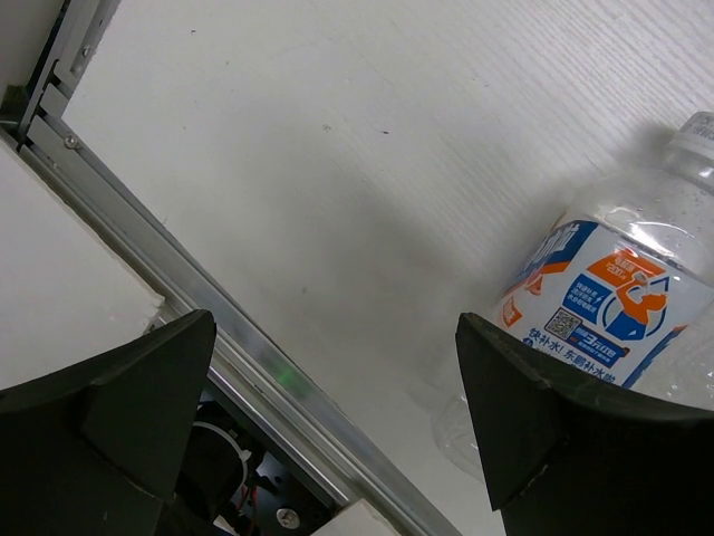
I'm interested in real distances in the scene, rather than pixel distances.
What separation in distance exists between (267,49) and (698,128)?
220mm

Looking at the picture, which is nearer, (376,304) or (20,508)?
(20,508)

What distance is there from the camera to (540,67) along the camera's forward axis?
0.22 m

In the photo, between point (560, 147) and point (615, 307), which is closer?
point (615, 307)

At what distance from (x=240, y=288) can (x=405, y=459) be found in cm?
16.6

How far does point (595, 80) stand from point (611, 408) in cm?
20.4

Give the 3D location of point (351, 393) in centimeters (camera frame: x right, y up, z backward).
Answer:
(0.2, -8.4, -30.4)

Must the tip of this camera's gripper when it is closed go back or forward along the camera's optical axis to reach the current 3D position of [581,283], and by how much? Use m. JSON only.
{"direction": "forward", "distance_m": 0.033}

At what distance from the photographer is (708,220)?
0.557 feet

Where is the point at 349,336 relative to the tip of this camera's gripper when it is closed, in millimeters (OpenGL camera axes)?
(6, -26, -143)

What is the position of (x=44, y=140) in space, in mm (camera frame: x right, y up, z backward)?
(-247, 107, -351)

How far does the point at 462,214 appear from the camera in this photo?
0.25 m

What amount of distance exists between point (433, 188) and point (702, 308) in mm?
137

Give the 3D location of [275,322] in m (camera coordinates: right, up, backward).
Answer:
(-0.051, -0.035, -0.306)

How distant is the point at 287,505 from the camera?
1.120ft

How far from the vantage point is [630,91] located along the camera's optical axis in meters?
0.21

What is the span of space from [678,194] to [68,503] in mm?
218

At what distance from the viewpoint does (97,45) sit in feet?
0.95

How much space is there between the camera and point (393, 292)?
0.902ft

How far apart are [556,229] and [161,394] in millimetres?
184

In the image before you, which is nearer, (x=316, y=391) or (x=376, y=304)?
(x=376, y=304)

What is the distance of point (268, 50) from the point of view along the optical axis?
25.7 cm

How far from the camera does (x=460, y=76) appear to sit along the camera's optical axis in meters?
0.23

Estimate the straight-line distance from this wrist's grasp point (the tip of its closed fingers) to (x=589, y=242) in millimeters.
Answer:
113

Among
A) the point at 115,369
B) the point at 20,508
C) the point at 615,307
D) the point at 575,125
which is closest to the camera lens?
the point at 20,508

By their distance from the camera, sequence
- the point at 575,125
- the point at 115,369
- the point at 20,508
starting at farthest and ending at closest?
the point at 575,125 → the point at 115,369 → the point at 20,508

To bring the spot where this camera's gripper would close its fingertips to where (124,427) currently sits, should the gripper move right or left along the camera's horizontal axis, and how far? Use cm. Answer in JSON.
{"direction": "left", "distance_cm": 4.3}
